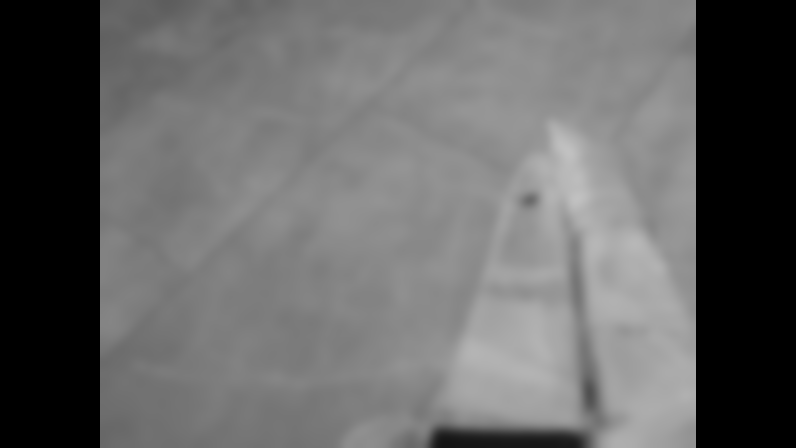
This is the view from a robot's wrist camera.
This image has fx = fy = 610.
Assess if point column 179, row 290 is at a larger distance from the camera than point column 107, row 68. No.
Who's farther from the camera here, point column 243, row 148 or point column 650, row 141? Point column 243, row 148.
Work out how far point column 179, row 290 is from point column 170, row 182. About 0.215 metres.
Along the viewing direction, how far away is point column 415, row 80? About 1.116 metres.
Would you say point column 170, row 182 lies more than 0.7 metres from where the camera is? Yes.
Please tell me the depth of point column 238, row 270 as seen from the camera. About 0.957 metres.
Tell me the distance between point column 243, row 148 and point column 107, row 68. About 0.396 metres.
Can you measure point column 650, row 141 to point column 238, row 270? About 0.674 metres.
